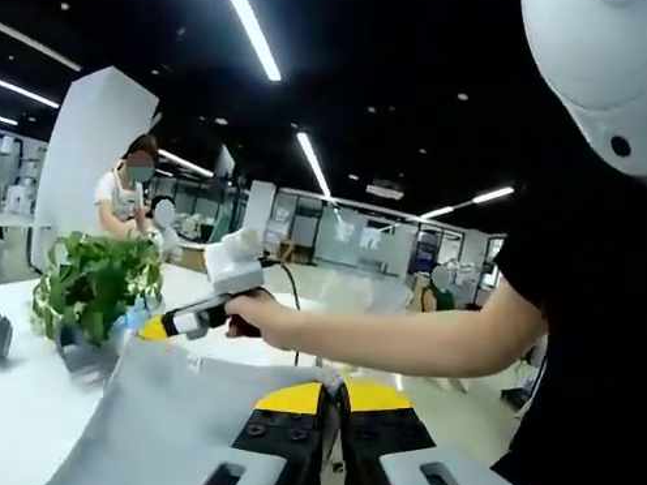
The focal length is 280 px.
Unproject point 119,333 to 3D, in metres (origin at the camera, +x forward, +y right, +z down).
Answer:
(0.483, -0.477, 0.198)

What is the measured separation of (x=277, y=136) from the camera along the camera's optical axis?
4111 mm

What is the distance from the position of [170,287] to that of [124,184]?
0.694 m

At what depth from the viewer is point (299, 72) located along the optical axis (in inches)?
97.69

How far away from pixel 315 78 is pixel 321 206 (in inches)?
117.10

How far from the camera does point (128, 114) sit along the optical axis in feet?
8.325

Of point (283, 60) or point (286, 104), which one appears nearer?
point (283, 60)

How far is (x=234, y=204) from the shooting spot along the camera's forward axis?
199.9 centimetres

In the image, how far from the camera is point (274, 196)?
5.519m

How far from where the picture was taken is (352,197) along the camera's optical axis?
17.166ft

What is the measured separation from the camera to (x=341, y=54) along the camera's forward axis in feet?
6.936

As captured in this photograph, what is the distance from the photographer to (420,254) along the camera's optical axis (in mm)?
4961

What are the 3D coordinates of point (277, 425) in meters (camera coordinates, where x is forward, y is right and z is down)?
(0.073, -0.016, 0.057)

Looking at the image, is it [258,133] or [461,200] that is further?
[461,200]

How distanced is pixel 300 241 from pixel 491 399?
4.269 meters

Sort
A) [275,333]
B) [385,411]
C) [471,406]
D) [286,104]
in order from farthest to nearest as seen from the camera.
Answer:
1. [286,104]
2. [471,406]
3. [275,333]
4. [385,411]

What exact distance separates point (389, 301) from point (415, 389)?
176.5 centimetres
